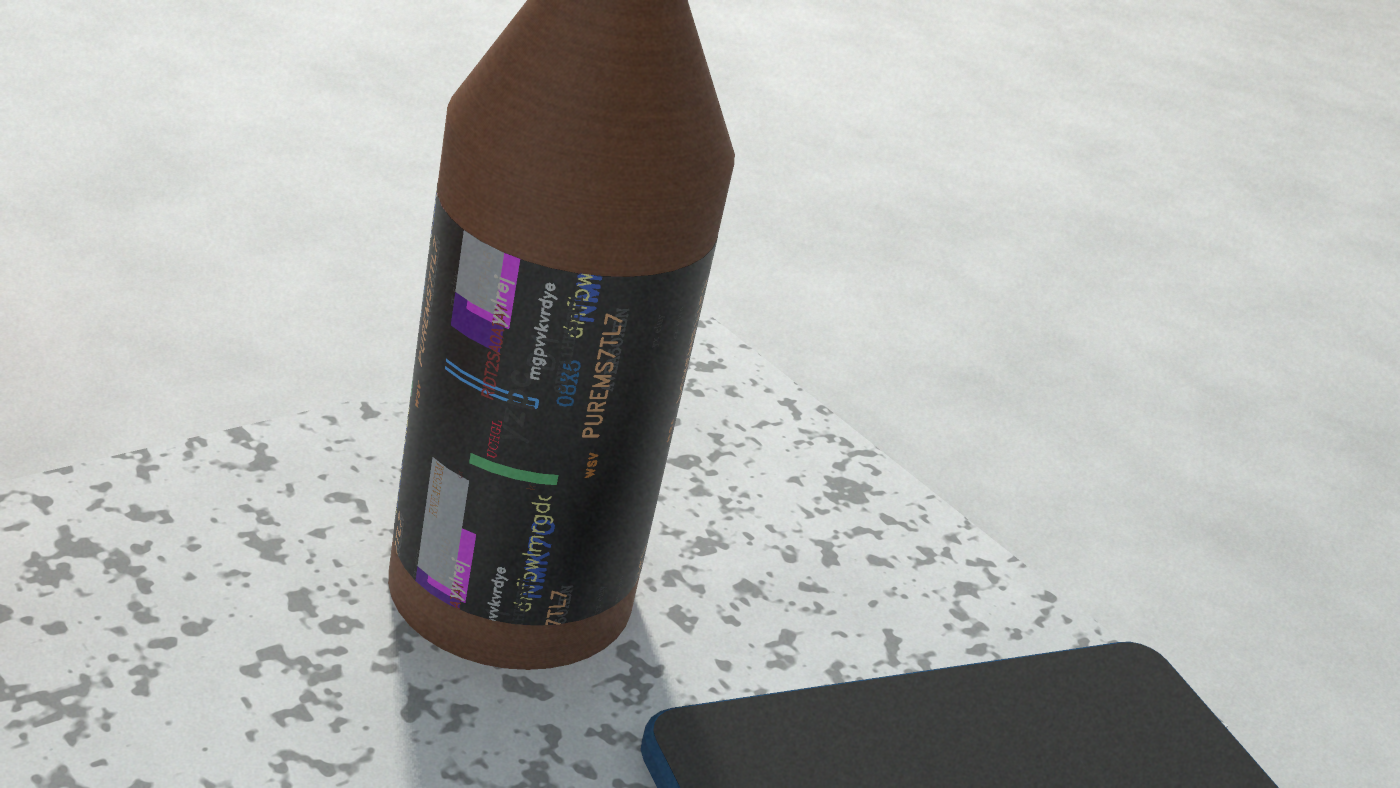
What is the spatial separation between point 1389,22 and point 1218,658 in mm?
806

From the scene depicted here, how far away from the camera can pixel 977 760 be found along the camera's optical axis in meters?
0.412

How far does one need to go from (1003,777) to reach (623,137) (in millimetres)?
186

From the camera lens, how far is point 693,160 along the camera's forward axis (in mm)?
358

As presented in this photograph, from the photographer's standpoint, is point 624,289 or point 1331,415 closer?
point 624,289

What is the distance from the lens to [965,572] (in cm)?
49.3

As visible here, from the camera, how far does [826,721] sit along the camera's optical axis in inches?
16.27

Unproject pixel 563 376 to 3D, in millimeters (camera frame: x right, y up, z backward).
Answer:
(-31, 4, -372)

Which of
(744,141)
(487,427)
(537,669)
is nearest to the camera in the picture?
(487,427)

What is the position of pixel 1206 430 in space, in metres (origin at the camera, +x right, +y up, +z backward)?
(0.184, -0.013, -0.599)

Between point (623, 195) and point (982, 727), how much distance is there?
0.172m

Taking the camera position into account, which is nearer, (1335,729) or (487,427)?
(487,427)

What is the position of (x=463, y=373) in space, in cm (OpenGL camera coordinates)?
(-5.4, 0.5, -37.9)

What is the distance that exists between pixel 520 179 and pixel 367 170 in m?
0.308

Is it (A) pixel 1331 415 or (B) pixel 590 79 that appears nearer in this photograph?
(B) pixel 590 79

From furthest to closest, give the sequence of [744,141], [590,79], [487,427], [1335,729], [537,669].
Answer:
[744,141] → [1335,729] → [537,669] → [487,427] → [590,79]

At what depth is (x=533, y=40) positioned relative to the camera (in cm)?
35.1

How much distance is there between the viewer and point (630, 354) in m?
0.374

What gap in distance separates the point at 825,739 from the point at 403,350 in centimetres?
20.7

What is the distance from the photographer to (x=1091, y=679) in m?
0.449

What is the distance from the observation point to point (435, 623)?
417mm

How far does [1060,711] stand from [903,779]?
0.188 ft

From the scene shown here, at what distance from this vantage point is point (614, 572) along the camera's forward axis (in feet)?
1.363
